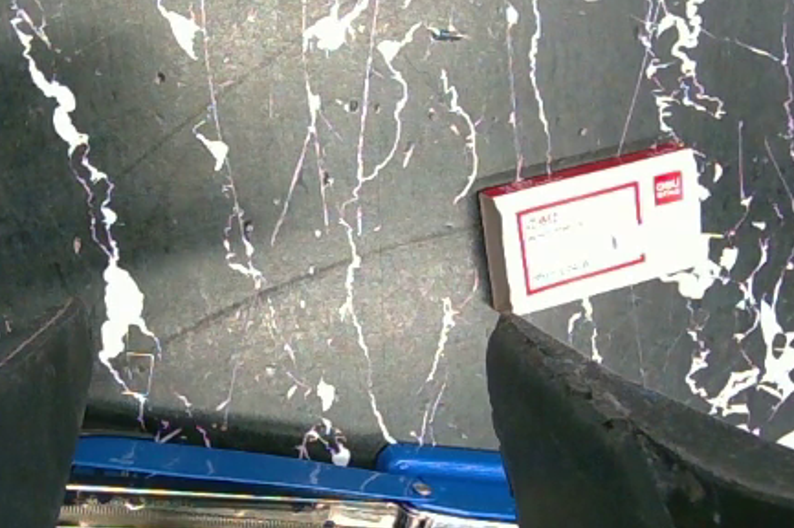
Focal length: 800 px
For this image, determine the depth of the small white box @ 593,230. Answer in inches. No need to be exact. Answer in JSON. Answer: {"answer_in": 10}
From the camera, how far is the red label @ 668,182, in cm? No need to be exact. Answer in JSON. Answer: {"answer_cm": 25}
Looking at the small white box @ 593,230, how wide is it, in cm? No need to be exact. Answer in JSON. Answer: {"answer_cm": 4}
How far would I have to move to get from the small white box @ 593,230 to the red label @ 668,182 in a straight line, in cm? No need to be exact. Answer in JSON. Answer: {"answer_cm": 3}
